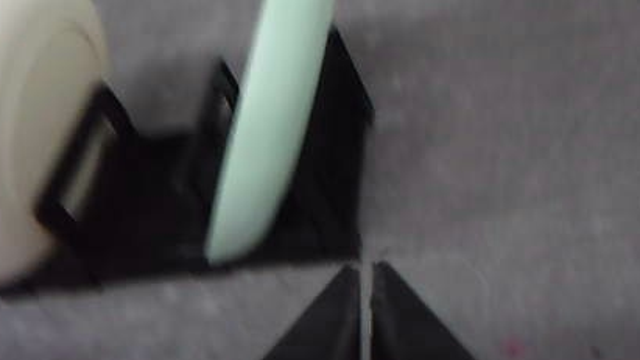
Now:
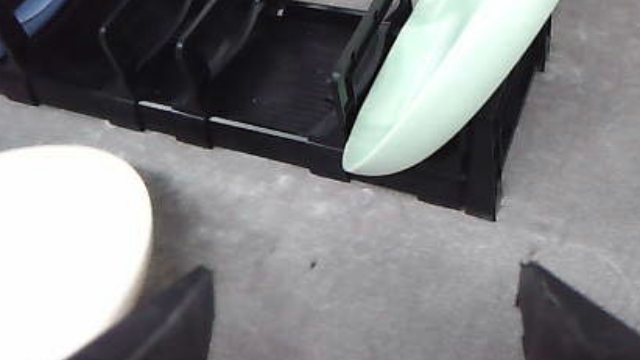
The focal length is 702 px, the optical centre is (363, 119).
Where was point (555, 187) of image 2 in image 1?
[403, 216]
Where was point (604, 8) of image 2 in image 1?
[409, 58]
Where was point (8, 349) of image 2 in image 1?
out of view
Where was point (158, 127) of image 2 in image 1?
[47, 288]
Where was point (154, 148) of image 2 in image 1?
[49, 309]
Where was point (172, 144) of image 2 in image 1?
[64, 299]
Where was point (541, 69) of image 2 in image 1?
[370, 123]
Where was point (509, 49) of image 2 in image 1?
[288, 109]
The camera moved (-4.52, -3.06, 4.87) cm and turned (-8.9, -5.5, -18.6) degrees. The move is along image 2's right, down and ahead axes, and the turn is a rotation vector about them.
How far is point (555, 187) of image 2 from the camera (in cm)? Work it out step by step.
Same point in image 1: (403, 216)
Lens distortion: small
Corrected for the turn = (403, 216) rotated by (8.9, 5.5, 18.6) degrees = (454, 127)
Parallax in x = 454 - 555 = -101 px
Pixels from centre = 454 - 363 = 91 px
Depth = (focal length * move right - pixels from centre * move ahead) / parallax = (702 * (-4.52) - 91 * 4.87) / (-101) = (-3173.04 - 443.17) / (-101) = -3616.21 / (-101) = 35.8 cm
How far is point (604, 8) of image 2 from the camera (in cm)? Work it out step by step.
Same point in image 1: (409, 58)
Lens distortion: small
Corrected for the turn = (409, 58) rotated by (8.9, 5.5, 18.6) degrees = (514, -24)
Parallax in x = 514 - 604 = -90 px
Pixels from centre = 514 - 363 = 151 px
Depth = (focal length * move right - pixels from centre * move ahead) / parallax = (702 * (-4.52) - 151 * 4.87) / (-90) = (-3173.04 - 735.37) / (-90) = -3908.41 / (-90) = 43.4 cm
